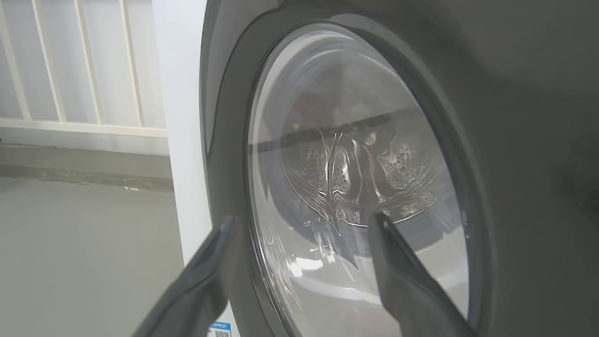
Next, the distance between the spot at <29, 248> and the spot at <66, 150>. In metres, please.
They're about 0.537m apart.
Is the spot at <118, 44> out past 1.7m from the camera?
No.
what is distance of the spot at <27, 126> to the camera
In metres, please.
Roughly 1.292m.
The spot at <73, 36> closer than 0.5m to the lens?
No.
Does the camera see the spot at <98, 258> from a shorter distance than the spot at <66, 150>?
Yes.
